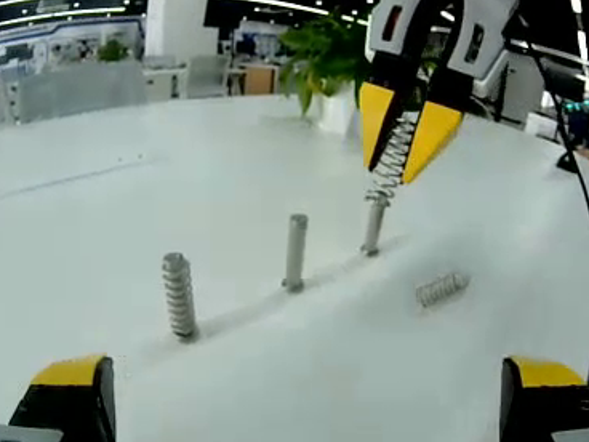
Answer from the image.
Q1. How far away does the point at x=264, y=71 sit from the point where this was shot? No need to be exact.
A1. 413 cm

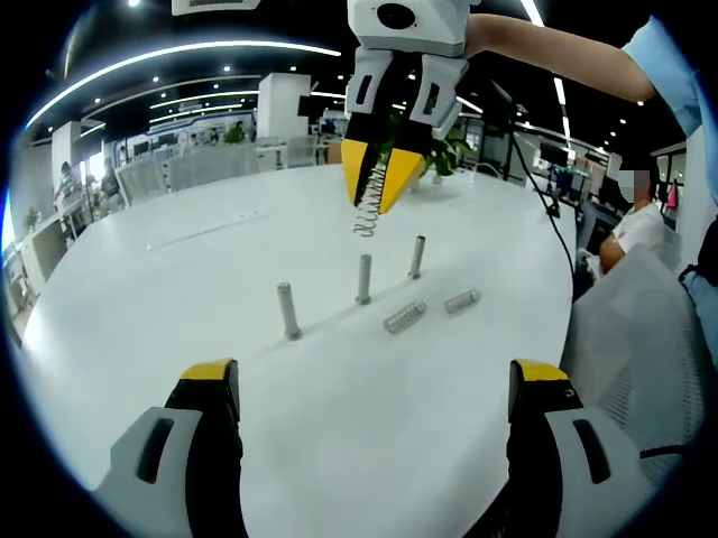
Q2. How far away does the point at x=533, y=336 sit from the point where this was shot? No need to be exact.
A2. 22 cm

